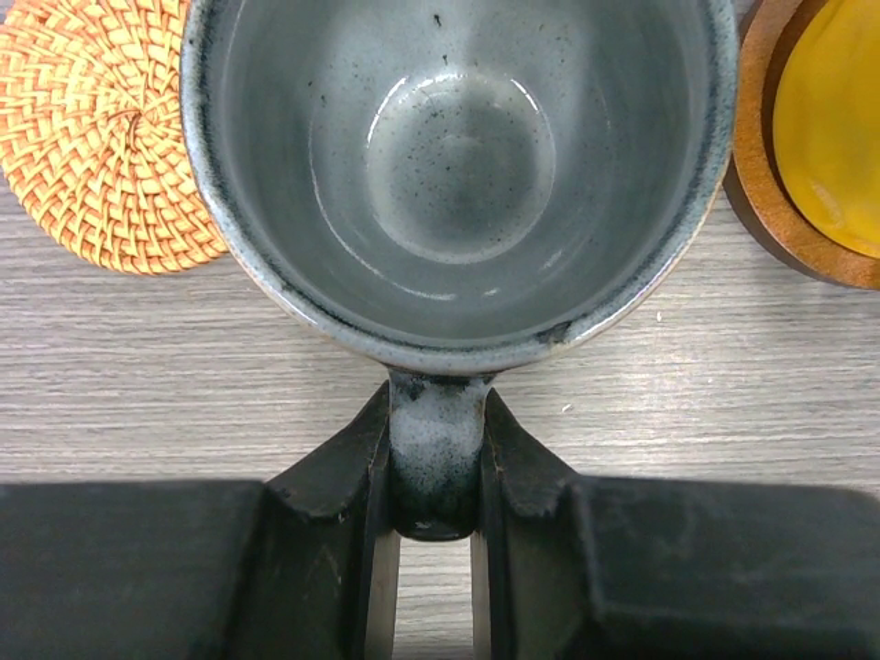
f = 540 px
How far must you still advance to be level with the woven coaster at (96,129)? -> 7.2 centimeters
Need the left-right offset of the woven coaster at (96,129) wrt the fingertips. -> Left by 10.5 centimeters
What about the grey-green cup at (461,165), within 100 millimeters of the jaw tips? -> Yep
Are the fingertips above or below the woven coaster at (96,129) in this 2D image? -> Below
